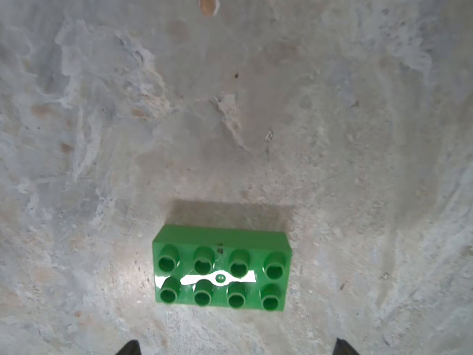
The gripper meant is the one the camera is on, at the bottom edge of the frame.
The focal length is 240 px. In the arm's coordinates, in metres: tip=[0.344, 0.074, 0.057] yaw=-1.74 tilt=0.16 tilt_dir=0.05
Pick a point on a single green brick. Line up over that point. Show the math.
Single green brick: at (221, 268)
Spot straight below the gripper: (236, 308)
Offset right in the picture ≈ -0.007 m
Offset up in the picture ≈ 0.019 m
Picture right, in the arm's axes = (cos(yaw), sin(yaw)) = (cos(-1.74), sin(-1.74)) = (-0.168, -0.986)
Picture up, in the arm's axes = (-sin(yaw), cos(yaw)) = (0.986, -0.168)
Move = offset right × picture right + offset up × picture up = -0.007 × (-0.168, -0.986) + 0.019 × (0.986, -0.168) = (0.020, 0.004) m
Goal = tip + move = (0.344, 0.074) + (0.020, 0.004) = (0.364, 0.078) m
Distance to move = √(0.020² + 0.004²) = 0.02040 m
Already lined up (within 0.02 m)? 0.02040 ≥ 0.02, so no
